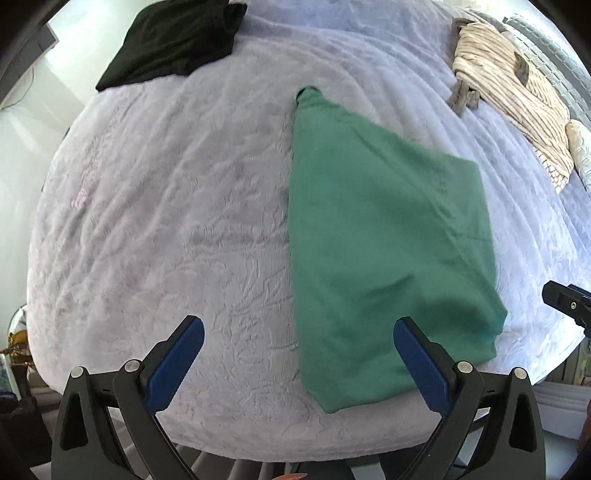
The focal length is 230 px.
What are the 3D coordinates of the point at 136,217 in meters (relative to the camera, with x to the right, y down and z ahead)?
(-0.218, -0.047, 0.261)

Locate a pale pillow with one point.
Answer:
[580,148]

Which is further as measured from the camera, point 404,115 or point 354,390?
point 404,115

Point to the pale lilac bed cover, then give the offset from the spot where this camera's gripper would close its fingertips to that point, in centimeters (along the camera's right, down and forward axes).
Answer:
(177, 207), offset (-14.8, -9.1, 13.2)

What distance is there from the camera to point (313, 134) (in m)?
0.249

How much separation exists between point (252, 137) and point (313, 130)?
3.59 inches

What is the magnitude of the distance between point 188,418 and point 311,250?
242 mm

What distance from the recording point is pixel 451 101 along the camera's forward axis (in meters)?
0.333

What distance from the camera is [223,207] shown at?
10.31 inches

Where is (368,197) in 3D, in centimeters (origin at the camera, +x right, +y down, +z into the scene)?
(7.8, -5.6, 22.5)

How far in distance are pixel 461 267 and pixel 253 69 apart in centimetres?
47.4

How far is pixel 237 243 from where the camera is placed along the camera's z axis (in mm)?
251

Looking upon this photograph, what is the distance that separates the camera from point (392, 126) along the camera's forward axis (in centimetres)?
30.0

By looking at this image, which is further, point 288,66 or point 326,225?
point 288,66

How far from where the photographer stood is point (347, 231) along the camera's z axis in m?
0.217

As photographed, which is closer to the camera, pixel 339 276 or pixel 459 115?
pixel 339 276

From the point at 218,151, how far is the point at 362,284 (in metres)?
0.251

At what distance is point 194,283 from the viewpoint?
237 mm

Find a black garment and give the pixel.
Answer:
(174, 41)

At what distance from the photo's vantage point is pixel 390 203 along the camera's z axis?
0.224 m

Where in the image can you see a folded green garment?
(381, 244)

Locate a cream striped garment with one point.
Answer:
(510, 92)
